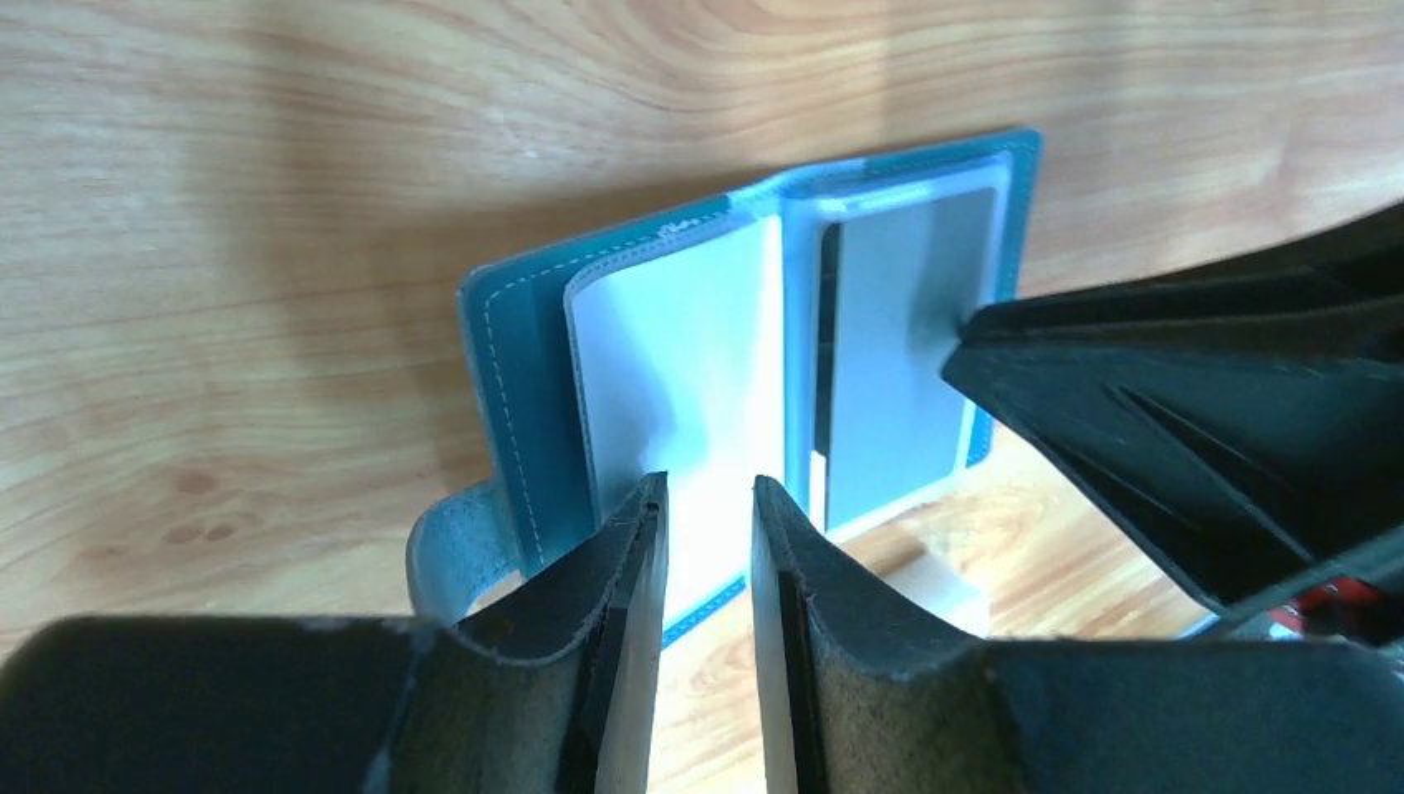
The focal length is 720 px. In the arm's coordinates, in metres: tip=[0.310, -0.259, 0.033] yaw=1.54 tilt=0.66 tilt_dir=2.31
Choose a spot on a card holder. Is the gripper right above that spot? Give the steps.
Card holder: at (714, 343)
Going straight down, the gripper lands at: (684, 464)
Gap right in the picture ≈ 0.007 m
Gap up in the picture ≈ 0.027 m
Picture right, in the arm's axes = (cos(yaw), sin(yaw)) = (cos(1.54), sin(1.54)) = (0.031, 1.000)
Picture up, in the arm's axes = (-sin(yaw), cos(yaw)) = (-1.000, 0.031)
Move = gap right × picture right + gap up × picture up = 0.007 × (0.031, 1.000) + 0.027 × (-1.000, 0.031) = (-0.027, 0.008) m
Goal = tip + move = (0.310, -0.259) + (-0.027, 0.008) = (0.283, -0.251) m
Distance to move = √((-0.027)² + 0.008²) = 0.028 m
Lined up (within 0.02 m)? 0.028 ≥ 0.02, so no
